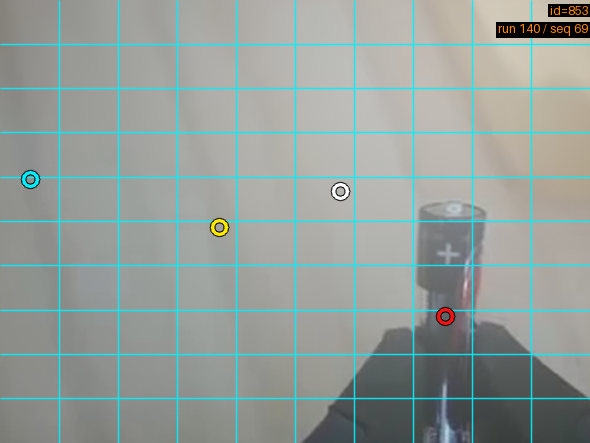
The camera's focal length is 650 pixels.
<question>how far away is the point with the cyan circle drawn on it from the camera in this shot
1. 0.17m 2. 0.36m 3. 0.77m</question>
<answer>1</answer>
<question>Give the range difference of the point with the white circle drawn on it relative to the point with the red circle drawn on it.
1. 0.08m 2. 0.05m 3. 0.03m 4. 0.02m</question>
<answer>1</answer>
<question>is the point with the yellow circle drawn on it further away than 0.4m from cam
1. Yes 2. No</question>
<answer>2</answer>
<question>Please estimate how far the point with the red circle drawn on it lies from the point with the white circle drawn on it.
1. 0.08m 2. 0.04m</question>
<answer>1</answer>
